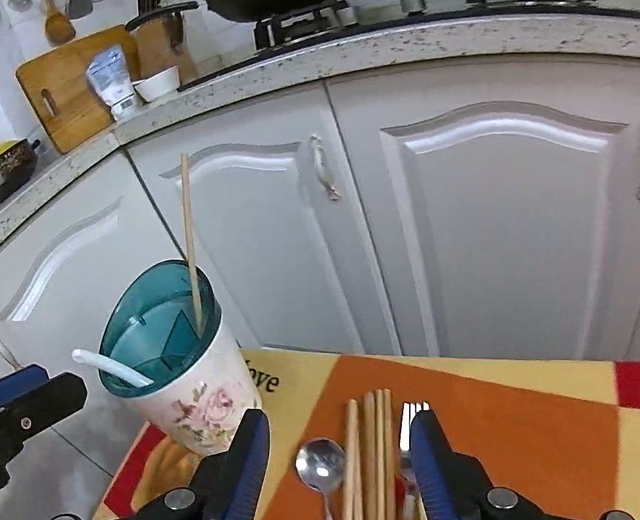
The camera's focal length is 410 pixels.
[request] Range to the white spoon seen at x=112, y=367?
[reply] 0.291 m
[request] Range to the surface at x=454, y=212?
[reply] 0.554 m
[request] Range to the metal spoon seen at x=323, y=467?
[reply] 0.274 m
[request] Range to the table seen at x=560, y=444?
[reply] 0.238 m
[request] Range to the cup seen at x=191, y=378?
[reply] 0.273 m
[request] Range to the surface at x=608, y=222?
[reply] 0.448 m
